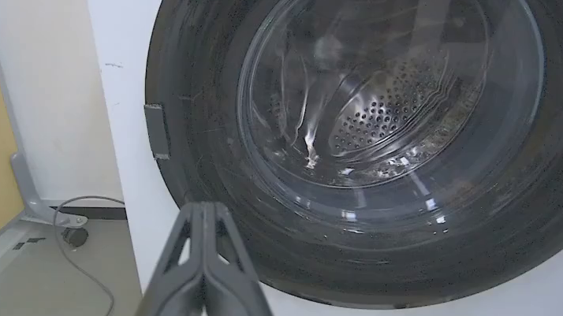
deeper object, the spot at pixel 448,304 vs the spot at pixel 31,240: the spot at pixel 31,240
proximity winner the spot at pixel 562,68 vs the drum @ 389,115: the spot at pixel 562,68
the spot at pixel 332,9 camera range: 42.2 centimetres
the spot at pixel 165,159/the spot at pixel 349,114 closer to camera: the spot at pixel 165,159
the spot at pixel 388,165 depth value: 51.1 centimetres
